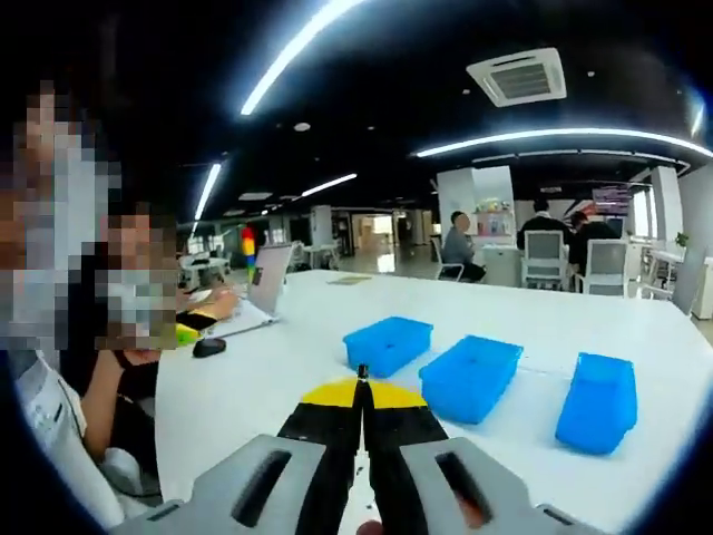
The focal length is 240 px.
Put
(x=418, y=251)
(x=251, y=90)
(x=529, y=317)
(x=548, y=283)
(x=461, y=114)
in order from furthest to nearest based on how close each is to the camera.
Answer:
(x=418, y=251)
(x=461, y=114)
(x=548, y=283)
(x=251, y=90)
(x=529, y=317)

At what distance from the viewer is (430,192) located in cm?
475.3

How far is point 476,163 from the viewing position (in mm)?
4374

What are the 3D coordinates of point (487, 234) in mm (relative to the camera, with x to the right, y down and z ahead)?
(2101, -577, 3516)

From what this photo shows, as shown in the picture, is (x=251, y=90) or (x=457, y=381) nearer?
(x=457, y=381)

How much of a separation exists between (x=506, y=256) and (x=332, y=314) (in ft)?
9.035

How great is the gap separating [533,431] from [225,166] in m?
4.906

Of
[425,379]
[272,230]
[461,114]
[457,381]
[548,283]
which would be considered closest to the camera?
[425,379]

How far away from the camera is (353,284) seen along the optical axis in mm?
1210

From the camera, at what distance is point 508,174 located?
3230mm

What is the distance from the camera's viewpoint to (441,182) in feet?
15.196

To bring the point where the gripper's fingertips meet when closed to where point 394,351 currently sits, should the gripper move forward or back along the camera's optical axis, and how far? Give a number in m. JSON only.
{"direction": "forward", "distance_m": 0.279}

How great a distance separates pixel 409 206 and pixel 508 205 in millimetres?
2101

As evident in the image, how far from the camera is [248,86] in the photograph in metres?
1.715

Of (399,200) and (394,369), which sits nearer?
(394,369)

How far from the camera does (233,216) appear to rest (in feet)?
16.473

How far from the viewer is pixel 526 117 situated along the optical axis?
2173 millimetres

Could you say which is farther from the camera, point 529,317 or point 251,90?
point 251,90

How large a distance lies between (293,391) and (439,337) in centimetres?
36.2

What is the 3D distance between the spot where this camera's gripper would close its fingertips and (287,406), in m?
0.289

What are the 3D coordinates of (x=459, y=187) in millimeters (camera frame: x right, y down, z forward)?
(2035, -1692, 4400)

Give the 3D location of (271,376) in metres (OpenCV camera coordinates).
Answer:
(-0.181, 0.214, 0.411)

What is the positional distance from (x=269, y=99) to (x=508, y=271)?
3.656 meters

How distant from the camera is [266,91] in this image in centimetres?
173.7

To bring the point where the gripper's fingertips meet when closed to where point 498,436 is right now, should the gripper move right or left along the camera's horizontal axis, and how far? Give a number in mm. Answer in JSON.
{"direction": "right", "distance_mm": 167}

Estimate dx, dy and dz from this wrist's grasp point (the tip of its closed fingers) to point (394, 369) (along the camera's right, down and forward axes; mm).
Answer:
(51, 132, 282)

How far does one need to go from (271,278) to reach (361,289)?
43.9 centimetres
